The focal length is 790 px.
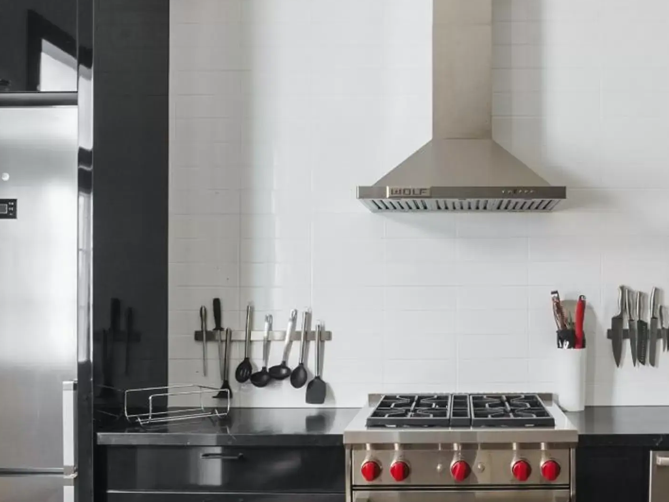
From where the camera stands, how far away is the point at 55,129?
2.89 m

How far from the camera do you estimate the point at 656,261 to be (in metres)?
3.04

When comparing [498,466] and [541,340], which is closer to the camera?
[498,466]

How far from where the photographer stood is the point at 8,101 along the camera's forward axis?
293cm

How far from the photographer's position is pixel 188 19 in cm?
339

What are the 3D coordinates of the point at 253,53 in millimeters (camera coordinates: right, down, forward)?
(-306, -788, 3340)

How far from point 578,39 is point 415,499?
192 centimetres

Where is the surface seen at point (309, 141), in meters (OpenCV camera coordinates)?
(-0.09, -0.44, 3.28)

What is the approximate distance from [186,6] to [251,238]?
0.97 m

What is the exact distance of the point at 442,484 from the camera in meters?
2.50

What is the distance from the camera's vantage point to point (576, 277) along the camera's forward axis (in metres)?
3.08

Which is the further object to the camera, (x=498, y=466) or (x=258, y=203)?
(x=258, y=203)

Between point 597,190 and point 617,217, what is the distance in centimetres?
14

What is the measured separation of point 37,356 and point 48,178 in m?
0.60

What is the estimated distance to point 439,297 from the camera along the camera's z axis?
316 centimetres

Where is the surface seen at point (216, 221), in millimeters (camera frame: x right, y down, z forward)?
(-457, -113, 3317)

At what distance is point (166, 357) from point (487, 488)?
1435mm

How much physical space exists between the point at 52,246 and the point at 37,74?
1.85 ft

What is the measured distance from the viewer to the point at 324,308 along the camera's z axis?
324 centimetres

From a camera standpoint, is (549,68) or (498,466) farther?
(549,68)

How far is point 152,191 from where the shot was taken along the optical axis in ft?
10.5
